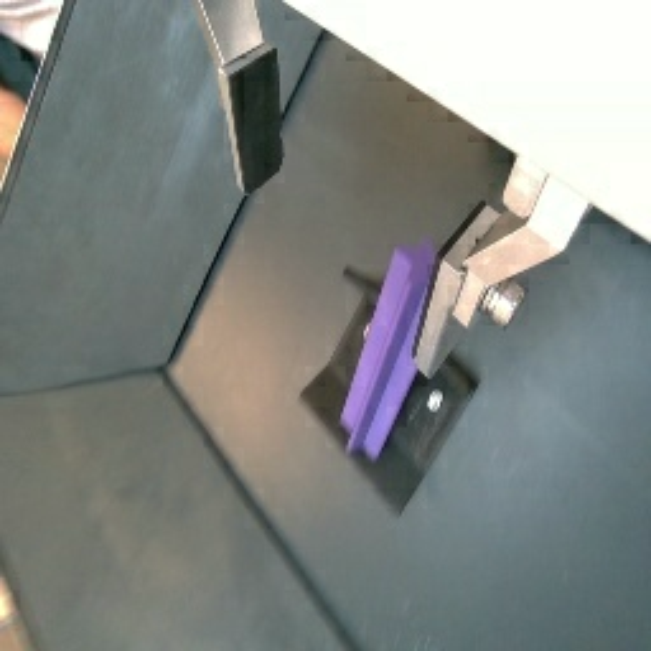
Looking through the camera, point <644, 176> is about 64 millimetres away.
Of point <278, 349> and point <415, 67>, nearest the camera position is point <415, 67>.
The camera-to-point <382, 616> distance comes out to 373 millimetres.
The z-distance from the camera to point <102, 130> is 403 millimetres.
